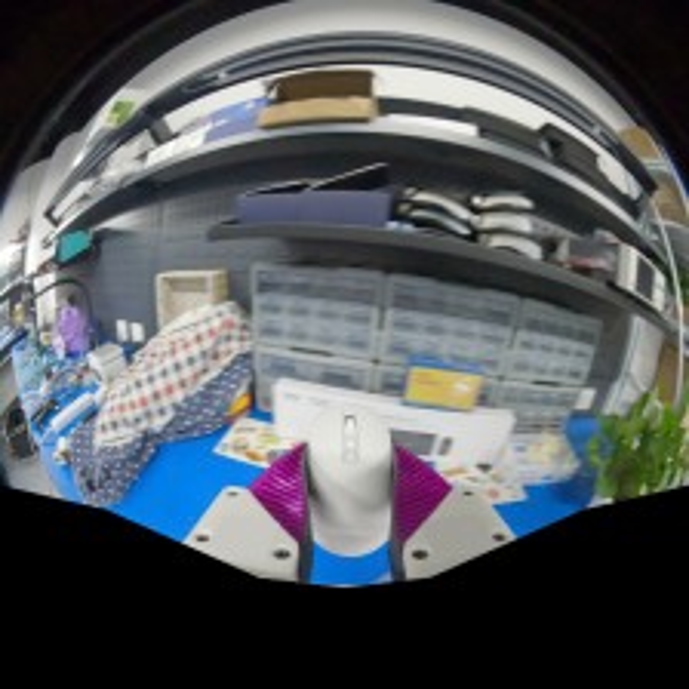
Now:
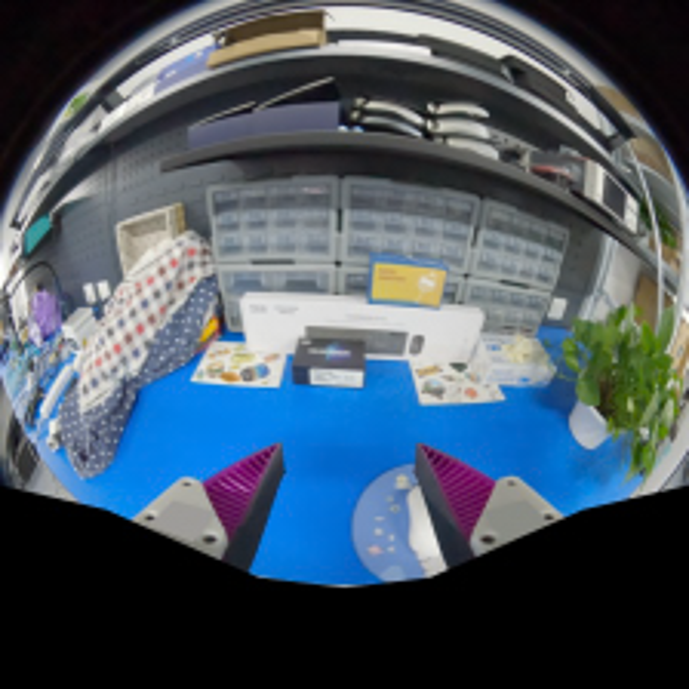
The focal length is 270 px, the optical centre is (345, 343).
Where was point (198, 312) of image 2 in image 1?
[230, 386]
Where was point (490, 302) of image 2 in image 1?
[521, 404]
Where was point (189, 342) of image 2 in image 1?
[217, 414]
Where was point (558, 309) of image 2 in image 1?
[586, 399]
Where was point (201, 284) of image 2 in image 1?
[237, 360]
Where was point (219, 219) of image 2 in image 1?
[262, 300]
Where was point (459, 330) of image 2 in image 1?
[488, 433]
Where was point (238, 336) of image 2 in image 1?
[267, 417]
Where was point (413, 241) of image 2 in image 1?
[452, 343]
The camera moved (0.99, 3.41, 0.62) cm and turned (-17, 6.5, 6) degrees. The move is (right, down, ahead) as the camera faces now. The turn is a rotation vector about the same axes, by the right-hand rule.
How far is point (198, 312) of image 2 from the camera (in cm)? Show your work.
In image 1: (230, 386)
Lens distortion: too large to triangulate
Depth by eye: about 55.6 cm
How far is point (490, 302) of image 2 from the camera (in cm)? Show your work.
In image 1: (521, 404)
Lens distortion: too large to triangulate
Depth by eye: about 58.8 cm
